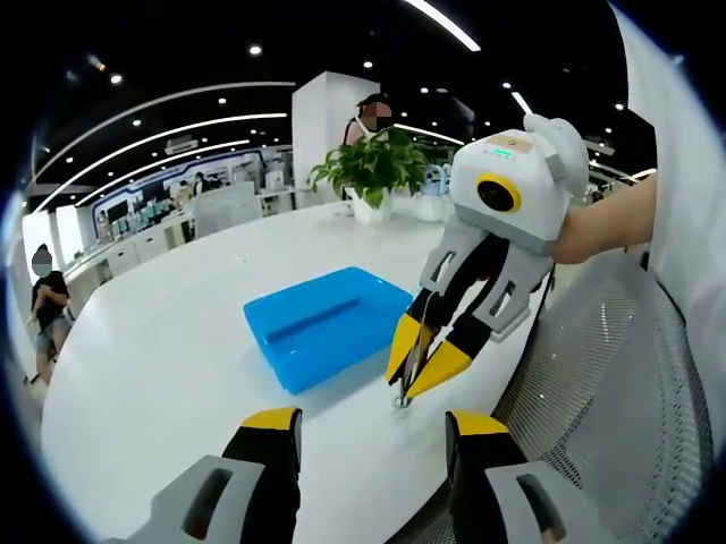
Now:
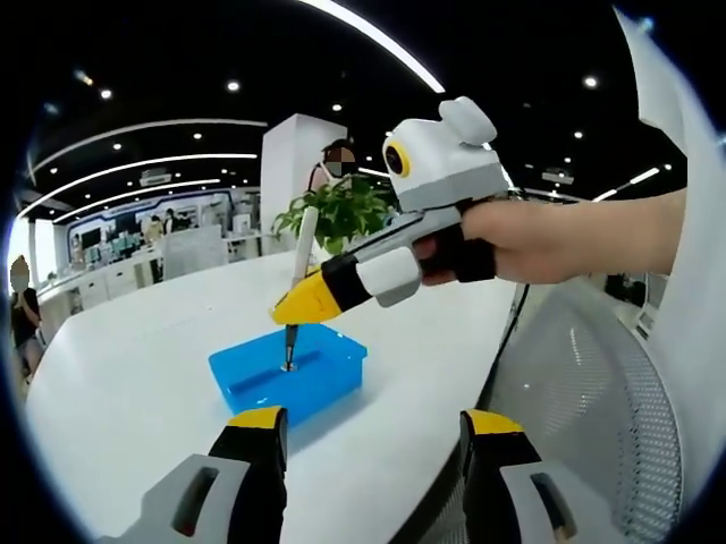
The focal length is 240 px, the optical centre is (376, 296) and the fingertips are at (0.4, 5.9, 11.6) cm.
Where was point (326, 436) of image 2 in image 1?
[362, 390]
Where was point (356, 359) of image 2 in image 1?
[398, 305]
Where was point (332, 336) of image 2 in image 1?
[373, 282]
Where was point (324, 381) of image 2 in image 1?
[364, 329]
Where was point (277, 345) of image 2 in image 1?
[315, 292]
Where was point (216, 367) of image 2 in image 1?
[251, 317]
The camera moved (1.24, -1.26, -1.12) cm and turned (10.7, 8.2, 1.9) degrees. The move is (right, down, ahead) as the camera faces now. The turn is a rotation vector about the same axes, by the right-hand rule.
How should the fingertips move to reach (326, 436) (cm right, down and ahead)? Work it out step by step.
In image 1: (362, 390)
Lens distortion: too large to triangulate
Depth by eye ≈ 21.3 cm
Right of the camera ≈ -5.2 cm
Down from the camera ≈ 14.5 cm
Offset = (right, down, depth) - fingertips = (-5.2, 14.5, 21.3) - (0.4, 5.9, 11.6) = (-5.6, 8.6, 9.7) cm
Between the fingers? no
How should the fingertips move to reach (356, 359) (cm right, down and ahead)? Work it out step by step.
In image 1: (398, 305)
Lens distortion: small
With the camera's turn undone = (398, 305) rotated by (-10.7, -8.2, -1.9) degrees = (365, 351)
Disparity in x = 365 - 356 = 9 px, too small to triangulate
Depth by eye ≈ 27.2 cm
Right of the camera ≈ -2.3 cm
Down from the camera ≈ 7.4 cm
Offset = (right, down, depth) - fingertips = (-2.3, 7.4, 27.2) - (0.4, 5.9, 11.6) = (-2.7, 1.5, 15.6) cm
Between the fingers? no
